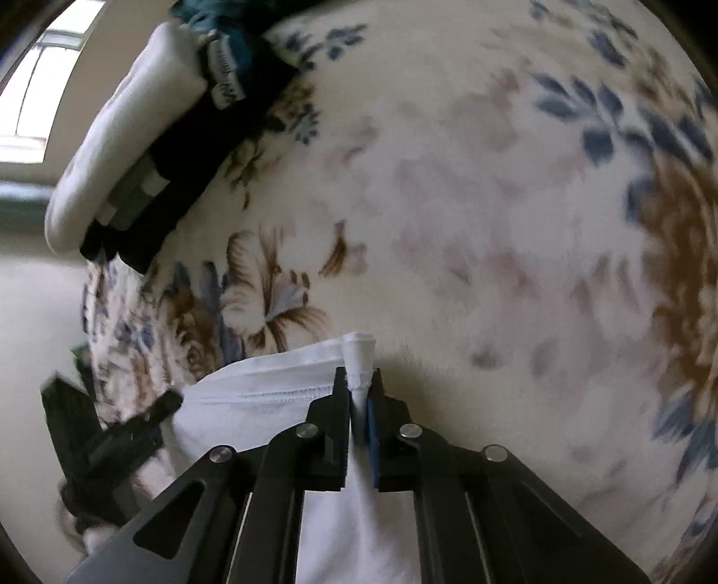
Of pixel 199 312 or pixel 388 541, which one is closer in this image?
pixel 388 541

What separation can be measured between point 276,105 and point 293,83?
0.026m

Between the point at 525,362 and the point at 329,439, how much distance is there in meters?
0.097

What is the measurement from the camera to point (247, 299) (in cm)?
21.0

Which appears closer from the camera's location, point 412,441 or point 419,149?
point 412,441

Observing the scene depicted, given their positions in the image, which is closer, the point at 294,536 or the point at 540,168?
the point at 294,536

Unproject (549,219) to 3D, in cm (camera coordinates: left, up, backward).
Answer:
(-9.5, 4.1, -10.8)

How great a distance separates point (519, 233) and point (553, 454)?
0.376 feet

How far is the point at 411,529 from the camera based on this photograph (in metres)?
0.123

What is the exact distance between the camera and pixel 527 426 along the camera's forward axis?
109mm

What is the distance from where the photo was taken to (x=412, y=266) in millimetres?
143

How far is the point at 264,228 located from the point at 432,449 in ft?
0.624

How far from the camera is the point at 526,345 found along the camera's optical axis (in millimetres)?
113

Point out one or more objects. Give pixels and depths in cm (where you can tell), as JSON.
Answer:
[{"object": "bright window", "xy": [40, 90]}, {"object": "white cotton garment", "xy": [278, 395], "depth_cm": 15.0}, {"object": "pale floor", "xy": [31, 323]}]

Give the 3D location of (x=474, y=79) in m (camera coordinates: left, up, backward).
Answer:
(-0.074, 0.140, -0.120)

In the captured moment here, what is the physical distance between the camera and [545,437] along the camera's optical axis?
0.103 meters

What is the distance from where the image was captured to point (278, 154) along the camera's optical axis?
0.647 ft

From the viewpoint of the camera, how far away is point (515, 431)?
112 millimetres
